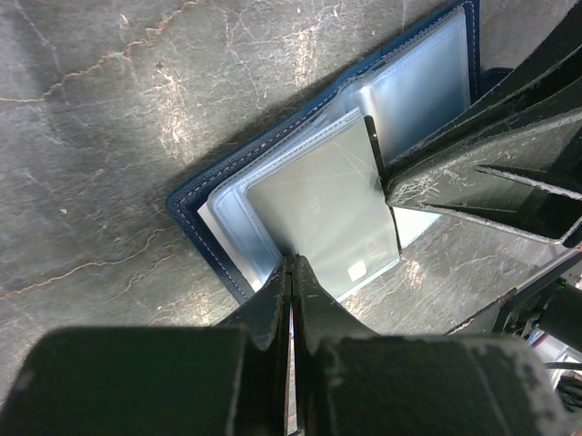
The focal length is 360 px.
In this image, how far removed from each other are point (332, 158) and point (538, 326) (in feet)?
1.314

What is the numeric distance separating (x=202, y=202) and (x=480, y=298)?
295 millimetres

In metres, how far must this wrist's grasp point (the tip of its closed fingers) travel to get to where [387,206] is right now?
0.053

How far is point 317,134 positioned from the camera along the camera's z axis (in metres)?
0.130

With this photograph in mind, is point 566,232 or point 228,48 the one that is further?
point 566,232

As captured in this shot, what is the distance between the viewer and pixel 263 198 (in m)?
0.128

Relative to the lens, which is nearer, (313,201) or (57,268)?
(57,268)

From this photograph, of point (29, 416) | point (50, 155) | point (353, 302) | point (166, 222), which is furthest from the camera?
point (353, 302)

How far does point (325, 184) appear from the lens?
0.140 metres

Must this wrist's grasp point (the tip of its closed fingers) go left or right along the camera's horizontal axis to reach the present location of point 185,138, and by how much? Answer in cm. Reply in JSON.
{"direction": "left", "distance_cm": 3.3}

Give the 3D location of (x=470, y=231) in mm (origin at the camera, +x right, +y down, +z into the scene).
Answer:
(125, 9, 255)

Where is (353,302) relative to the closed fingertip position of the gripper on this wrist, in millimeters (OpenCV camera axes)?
(35, 29, 58)

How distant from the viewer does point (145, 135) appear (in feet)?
0.349

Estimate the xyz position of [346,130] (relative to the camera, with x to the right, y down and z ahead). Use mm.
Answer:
(19, -34, 135)

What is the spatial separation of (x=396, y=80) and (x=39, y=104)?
12.0cm

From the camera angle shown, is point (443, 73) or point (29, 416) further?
point (443, 73)

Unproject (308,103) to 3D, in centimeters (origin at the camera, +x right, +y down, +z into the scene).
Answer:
(0.5, -4.3, 13.2)

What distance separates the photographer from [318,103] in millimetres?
132

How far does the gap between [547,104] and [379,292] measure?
13.2cm

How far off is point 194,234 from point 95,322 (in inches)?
1.76

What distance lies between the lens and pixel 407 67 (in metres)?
0.143

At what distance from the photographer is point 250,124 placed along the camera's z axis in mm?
124

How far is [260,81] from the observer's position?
12.0cm

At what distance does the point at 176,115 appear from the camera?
10.9 cm

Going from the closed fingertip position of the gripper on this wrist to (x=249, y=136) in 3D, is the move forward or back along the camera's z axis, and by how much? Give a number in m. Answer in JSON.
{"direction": "back", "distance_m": 0.023}

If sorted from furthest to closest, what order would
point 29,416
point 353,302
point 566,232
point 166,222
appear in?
1. point 353,302
2. point 566,232
3. point 166,222
4. point 29,416
